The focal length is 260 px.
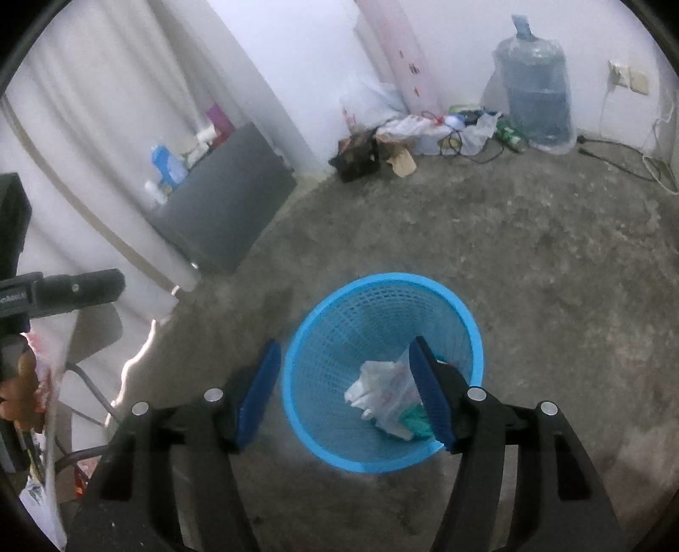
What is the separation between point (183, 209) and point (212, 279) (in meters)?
0.357

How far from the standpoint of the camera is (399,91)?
2.994 feet

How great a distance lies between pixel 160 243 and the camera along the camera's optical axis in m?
0.906

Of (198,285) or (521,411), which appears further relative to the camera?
(198,285)

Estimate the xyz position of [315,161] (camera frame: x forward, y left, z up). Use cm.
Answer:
(105.4, 14.5, 51.8)

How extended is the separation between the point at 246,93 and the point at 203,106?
0.247 metres

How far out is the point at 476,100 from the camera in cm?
80.5

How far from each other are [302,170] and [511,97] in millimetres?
957

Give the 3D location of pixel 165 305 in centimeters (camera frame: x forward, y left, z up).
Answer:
(101.5, 87.0, -12.3)

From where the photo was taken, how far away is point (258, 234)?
102.4cm

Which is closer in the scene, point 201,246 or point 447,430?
point 447,430

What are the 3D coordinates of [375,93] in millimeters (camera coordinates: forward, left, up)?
(946, -121, 836)

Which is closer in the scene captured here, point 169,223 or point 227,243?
point 169,223

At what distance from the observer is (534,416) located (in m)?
0.063

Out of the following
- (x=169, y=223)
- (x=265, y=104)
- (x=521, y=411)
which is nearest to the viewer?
(x=521, y=411)

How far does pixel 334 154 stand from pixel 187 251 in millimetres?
764

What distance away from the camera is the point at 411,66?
0.750 m

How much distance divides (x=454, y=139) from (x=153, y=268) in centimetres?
133.6

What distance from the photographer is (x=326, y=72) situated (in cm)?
87.7

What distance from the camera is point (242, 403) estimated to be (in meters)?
0.077

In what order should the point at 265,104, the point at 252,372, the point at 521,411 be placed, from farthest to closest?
the point at 265,104
the point at 252,372
the point at 521,411

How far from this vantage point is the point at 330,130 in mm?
1022

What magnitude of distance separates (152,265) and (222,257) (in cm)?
39.4
